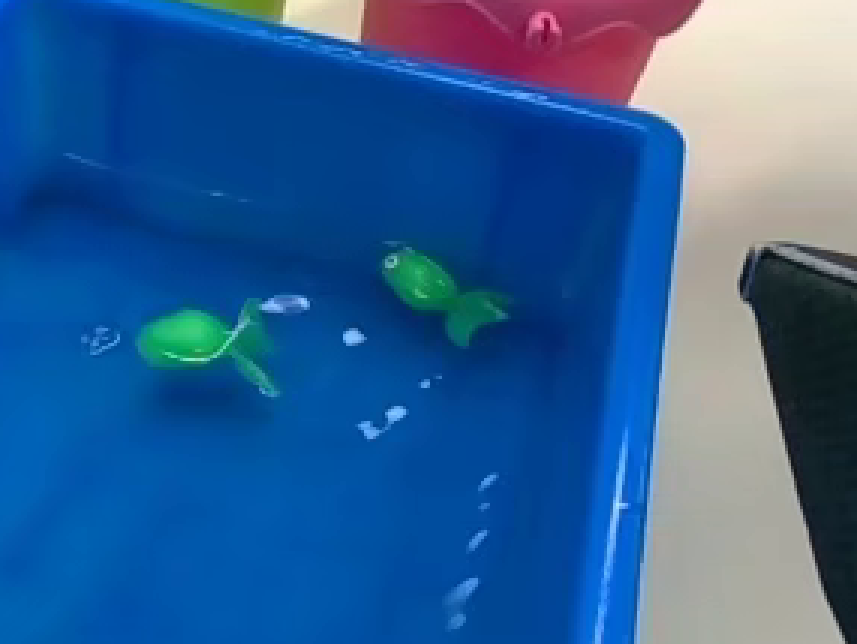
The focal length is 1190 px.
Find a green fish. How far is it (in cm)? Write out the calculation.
Position in the image: (416, 278)
Edge pixels: (384, 272), (489, 324)
Size in the image = sqrt((489 - 384)^2 + (324 - 272)^2) = 117 px
True size: about 3.3 cm
Depth = focal length * true size / size in the image = 1190 * 3.3 / 117 = 33.6 cm
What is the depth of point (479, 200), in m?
0.33
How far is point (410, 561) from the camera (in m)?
0.28
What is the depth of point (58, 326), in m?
0.33
